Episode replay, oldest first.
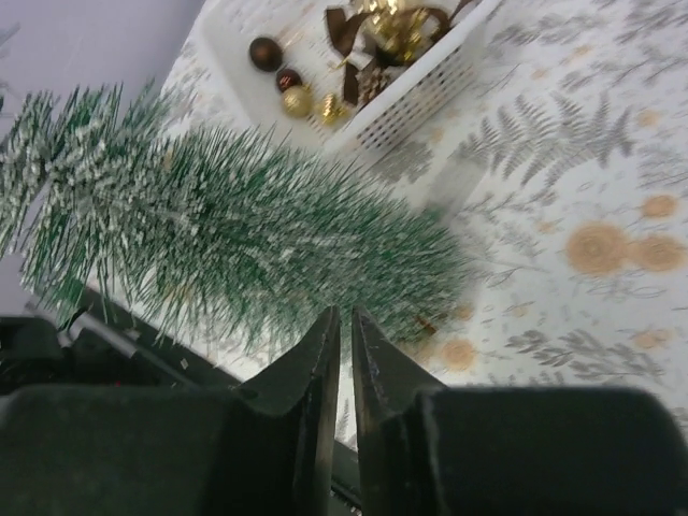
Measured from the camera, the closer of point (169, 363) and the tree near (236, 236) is the tree near (236, 236).
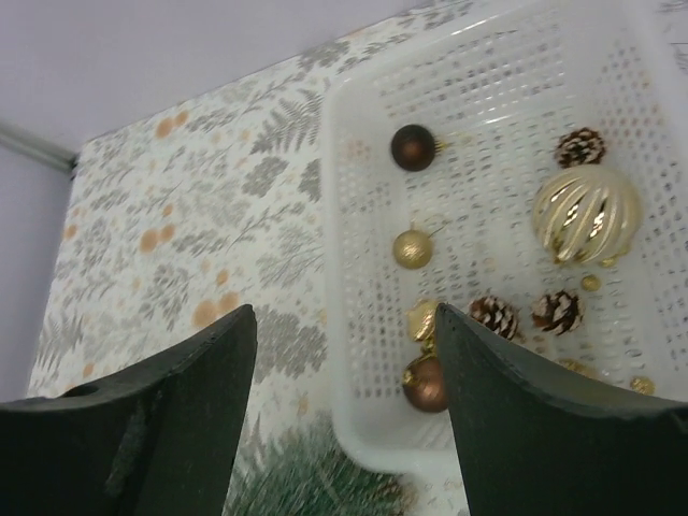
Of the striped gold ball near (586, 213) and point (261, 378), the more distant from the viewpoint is point (261, 378).
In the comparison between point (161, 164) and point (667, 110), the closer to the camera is point (667, 110).
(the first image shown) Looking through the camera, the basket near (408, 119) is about 42.4 cm away.
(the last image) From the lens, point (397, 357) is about 37.9 cm away.
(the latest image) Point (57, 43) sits 57.8 cm from the camera.
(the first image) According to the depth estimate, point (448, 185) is 42.1 cm from the camera.
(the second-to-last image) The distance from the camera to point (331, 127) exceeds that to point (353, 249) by 28.7 cm.
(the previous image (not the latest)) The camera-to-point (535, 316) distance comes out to 34.7 cm.
